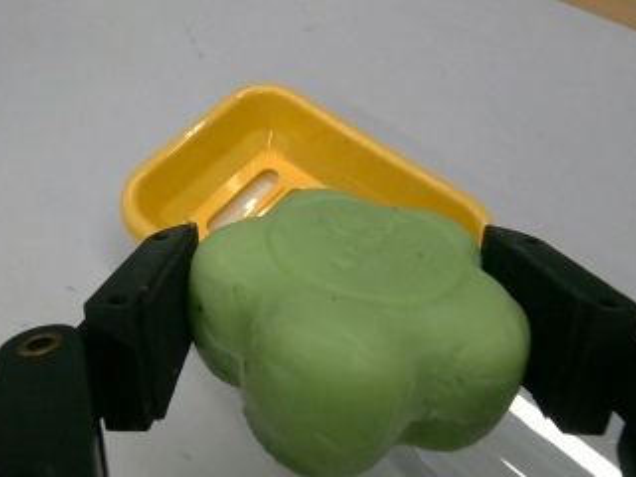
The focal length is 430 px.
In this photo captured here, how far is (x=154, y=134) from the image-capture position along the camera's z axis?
0.23 metres

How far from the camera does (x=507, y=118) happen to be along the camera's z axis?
0.775 feet

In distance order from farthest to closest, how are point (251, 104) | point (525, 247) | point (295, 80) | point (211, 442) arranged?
point (295, 80) → point (251, 104) → point (211, 442) → point (525, 247)

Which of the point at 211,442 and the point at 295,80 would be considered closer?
the point at 211,442

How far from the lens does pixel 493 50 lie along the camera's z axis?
26.3 cm

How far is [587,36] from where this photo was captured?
0.890 feet

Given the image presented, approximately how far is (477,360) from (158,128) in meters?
0.21

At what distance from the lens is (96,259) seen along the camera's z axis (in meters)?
0.19

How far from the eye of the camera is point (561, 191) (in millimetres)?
213

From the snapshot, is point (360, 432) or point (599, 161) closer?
point (360, 432)

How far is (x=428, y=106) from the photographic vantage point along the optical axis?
23.9 centimetres

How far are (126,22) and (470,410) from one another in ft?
0.98

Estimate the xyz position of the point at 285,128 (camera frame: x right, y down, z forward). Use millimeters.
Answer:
(-15, -51, 199)

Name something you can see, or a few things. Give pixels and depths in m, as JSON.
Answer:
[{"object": "dish", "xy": [179, 189], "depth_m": 0.184}, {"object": "soap", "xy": [358, 317], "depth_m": 0.065}]

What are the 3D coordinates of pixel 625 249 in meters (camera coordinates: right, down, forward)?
(0.138, 0.005, 0.199)

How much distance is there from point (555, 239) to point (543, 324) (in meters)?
0.14

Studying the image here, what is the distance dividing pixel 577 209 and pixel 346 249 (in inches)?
6.96

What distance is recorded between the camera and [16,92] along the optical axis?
0.24m
